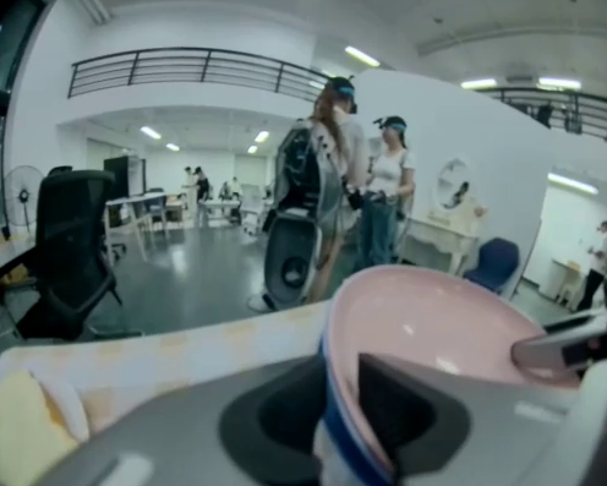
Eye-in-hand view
Operator: When you look at this picture and think about how far things are from the camera, which would you say is nearer, the point at (465, 261) or the point at (491, 250)?
Robot: The point at (491, 250).
Operator: Tell me the distance from the viewpoint to the point at (476, 227). Use feet. No need to be exact. Don't use digits.
Robot: Five feet.
Operator: Quick one: depth of the point at (220, 132), in feet? No need to be exact. Don't use digits.
Robot: Fifteen feet.
Operator: camera to the point at (285, 151) distance pls
Use feet. No need to be exact. Don't use digits.
Robot: Three feet.
Operator: Using depth, how far is the point at (476, 227) from the point at (220, 132), in feet? No need to be exact. Don't use digits.
Robot: Nineteen feet.
Operator: Who's closer to the camera, the point at (475, 309) or the point at (306, 152)?
Robot: The point at (475, 309).
